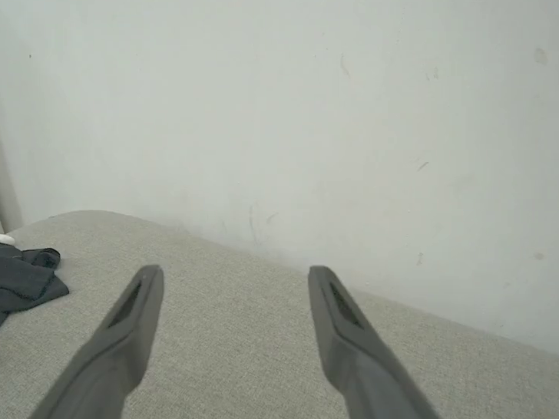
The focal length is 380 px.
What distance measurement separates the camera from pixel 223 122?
590mm

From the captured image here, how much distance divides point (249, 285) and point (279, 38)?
32.2 cm

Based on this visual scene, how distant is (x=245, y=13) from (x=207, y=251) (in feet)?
1.055

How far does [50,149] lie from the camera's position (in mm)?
807

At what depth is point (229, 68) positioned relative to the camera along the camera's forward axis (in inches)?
21.71

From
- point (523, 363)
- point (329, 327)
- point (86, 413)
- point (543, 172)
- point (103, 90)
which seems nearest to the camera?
point (86, 413)

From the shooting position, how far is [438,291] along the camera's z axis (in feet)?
1.776

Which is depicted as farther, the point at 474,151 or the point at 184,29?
the point at 184,29

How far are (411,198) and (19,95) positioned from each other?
82.8 centimetres

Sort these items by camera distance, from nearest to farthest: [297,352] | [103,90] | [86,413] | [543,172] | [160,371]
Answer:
[86,413], [160,371], [297,352], [543,172], [103,90]

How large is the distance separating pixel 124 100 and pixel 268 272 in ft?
1.407

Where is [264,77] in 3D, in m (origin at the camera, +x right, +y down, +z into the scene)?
(-0.022, -0.183, 0.534)

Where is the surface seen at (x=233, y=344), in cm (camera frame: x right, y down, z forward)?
(-4.0, 11.6, 31.6)

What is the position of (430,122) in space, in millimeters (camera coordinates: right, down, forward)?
(175, -101, 469)

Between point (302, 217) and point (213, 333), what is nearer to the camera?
point (213, 333)

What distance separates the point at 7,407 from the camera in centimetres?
23.7

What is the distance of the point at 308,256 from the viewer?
612 millimetres

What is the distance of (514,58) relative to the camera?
0.413m

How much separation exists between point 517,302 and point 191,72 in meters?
0.551

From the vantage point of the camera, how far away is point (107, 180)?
759 millimetres

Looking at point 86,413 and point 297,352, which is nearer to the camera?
point 86,413

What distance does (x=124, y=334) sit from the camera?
78 millimetres

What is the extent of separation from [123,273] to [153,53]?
377 millimetres
